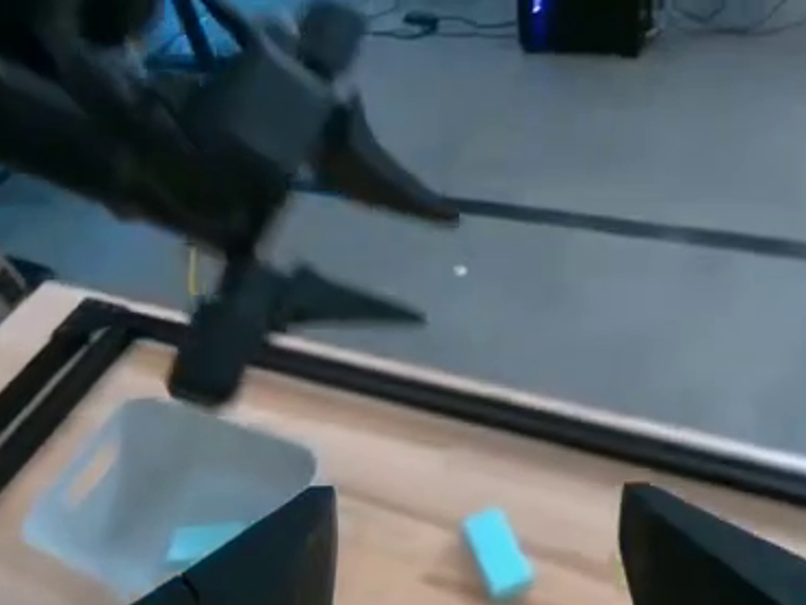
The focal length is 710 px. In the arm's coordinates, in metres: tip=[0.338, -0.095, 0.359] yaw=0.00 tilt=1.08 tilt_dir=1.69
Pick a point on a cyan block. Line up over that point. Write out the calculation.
Cyan block: pixel (505, 571)
Going straight down, the gripper lands: below the image
Gap right in the image ≈ -0.032 m
Gap up in the image ≈ 0.165 m
Image right, in the arm's axes = (cos(yaw), sin(yaw)) = (cos(0.00), sin(0.00)) = (1.000, 0.000)
Image up, in the arm's axes = (-sin(yaw), cos(yaw)) = (0.000, 1.000)
Move = gap right · image right + gap up · image up = -0.032 · (1.000, 0.000) + 0.165 · (0.000, 1.000) = (-0.032, 0.165) m
Goal = tip + move = (0.338, -0.095) + (-0.032, 0.165) = (0.306, 0.070) m
Length of the move = √((-0.032)² + 0.165²) = 0.168 m
Lined up to begin with (within 0.02 m)? 0.168 ≥ 0.02, so no
